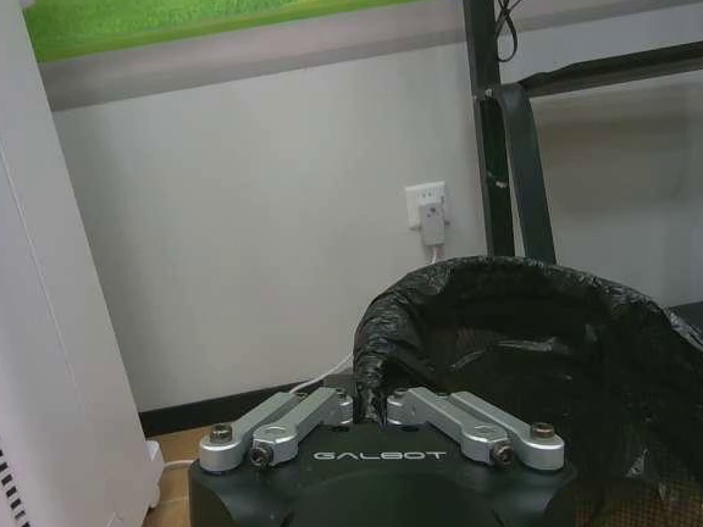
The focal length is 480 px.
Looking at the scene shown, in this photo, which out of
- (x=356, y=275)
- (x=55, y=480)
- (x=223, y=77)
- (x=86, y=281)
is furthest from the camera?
(x=356, y=275)

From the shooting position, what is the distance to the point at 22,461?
0.463 metres

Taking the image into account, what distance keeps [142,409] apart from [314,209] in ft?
1.883

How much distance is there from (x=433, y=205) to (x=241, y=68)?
0.452 meters

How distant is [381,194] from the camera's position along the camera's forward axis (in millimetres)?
978

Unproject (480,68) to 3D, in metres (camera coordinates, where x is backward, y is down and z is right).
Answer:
(-0.822, -0.331, 0.218)

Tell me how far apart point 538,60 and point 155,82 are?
0.743 m

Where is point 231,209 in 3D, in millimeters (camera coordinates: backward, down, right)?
(-952, -108, -240)

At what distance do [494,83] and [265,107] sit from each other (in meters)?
0.419

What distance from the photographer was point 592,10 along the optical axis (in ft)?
3.118

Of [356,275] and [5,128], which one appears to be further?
[356,275]

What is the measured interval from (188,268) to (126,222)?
0.150 metres

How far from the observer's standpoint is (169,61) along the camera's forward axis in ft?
2.896

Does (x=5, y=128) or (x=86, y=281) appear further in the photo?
(x=86, y=281)

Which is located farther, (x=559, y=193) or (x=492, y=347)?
(x=559, y=193)

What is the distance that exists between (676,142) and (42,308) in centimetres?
118.8

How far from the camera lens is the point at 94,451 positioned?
58.3cm

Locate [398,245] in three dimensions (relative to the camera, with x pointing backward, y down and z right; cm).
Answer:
(-100.4, -3.6, 9.7)

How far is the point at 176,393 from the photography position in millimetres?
1023

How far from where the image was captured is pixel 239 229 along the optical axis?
3.157 ft

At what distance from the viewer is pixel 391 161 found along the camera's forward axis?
96.7cm

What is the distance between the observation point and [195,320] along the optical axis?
993 millimetres

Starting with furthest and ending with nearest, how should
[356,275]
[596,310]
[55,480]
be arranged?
[356,275], [55,480], [596,310]
